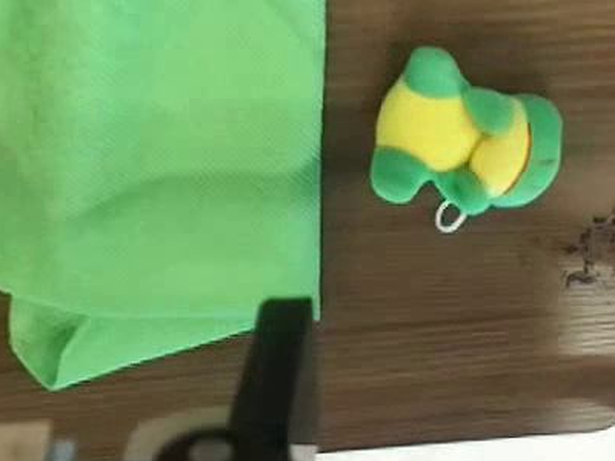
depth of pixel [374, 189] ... 15.5 in.
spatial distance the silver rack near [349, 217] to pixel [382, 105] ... Not in this picture.
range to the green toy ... 14.8 in.
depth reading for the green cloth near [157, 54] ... 14.4 in.
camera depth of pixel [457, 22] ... 14.9 in.
